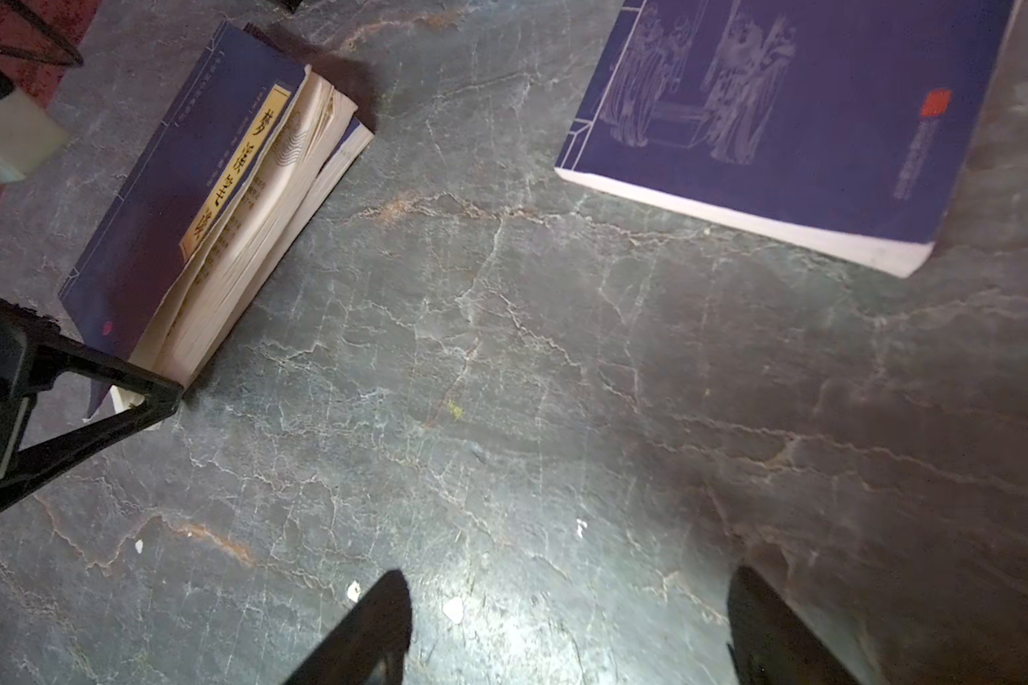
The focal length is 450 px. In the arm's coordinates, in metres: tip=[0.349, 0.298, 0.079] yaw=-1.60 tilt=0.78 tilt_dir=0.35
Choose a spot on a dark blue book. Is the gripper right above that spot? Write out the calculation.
Dark blue book: pixel (185, 183)
Spot straight below the gripper: (633, 550)
Offset right in the image: about -0.241 m
Offset up in the image: about 0.168 m
Image right, in the arm's axes = (cos(yaw), sin(yaw)) = (cos(-1.60), sin(-1.60)) = (-0.029, -1.000)
Image up, in the arm's axes = (-sin(yaw), cos(yaw)) = (1.000, -0.029)
Move = offset right * image right + offset up * image up = -0.241 * (-0.029, -1.000) + 0.168 * (1.000, -0.029) = (0.175, 0.236) m
Goal = tip + move = (0.349, 0.298) + (0.175, 0.236) = (0.524, 0.534) m
Distance to move = sqrt(0.175^2 + 0.236^2) = 0.294 m
Lined up (within 0.02 m)? 0.294 >= 0.02, so no
